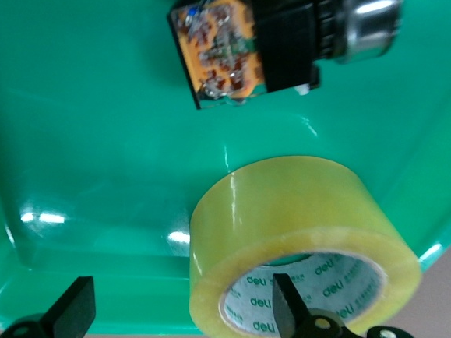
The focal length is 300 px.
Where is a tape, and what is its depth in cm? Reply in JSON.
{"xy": [297, 216], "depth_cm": 12.8}
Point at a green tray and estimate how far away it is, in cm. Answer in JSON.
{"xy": [88, 156], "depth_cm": 14.8}
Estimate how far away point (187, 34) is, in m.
0.090
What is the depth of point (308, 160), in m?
0.152
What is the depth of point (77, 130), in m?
0.139
